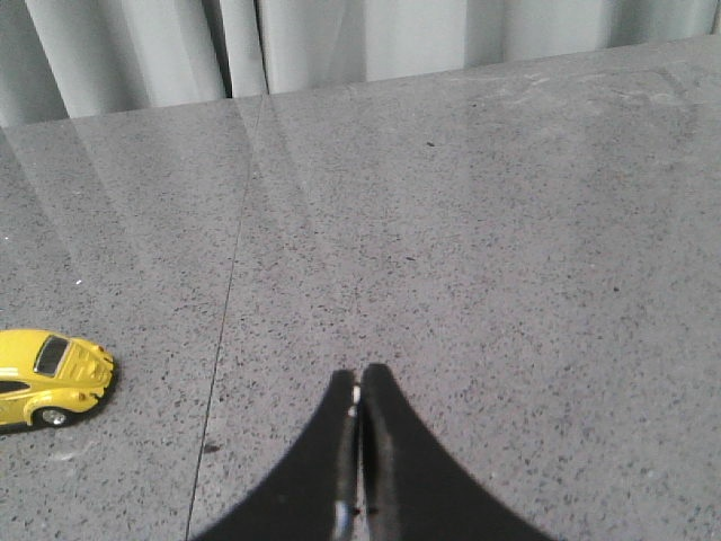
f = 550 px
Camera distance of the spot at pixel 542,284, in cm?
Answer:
34.2 cm
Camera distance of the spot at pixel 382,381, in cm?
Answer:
10.5 cm
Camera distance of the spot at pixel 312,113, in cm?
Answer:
60.1 cm
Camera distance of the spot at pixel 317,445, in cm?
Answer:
8.2 cm
